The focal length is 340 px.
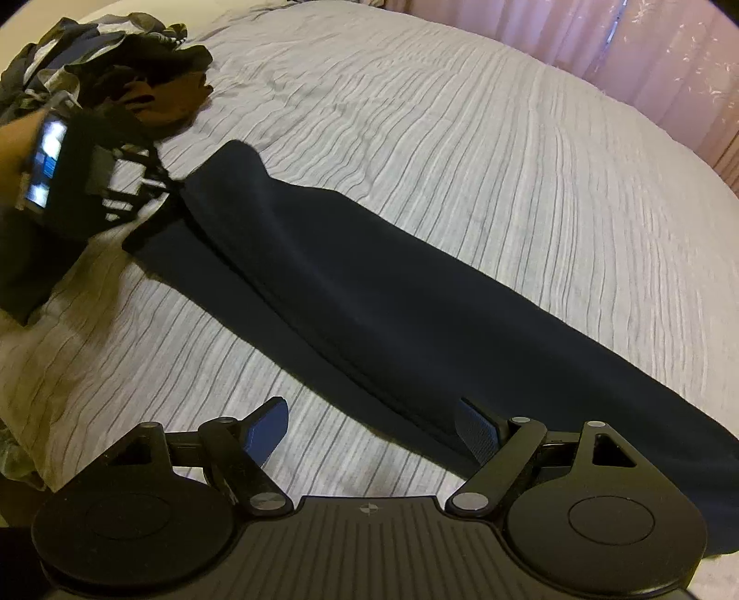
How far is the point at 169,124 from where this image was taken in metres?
0.353

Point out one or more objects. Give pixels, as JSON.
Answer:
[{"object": "long dark navy garment", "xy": [370, 295]}, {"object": "crinkled bedspread", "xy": [462, 138]}]
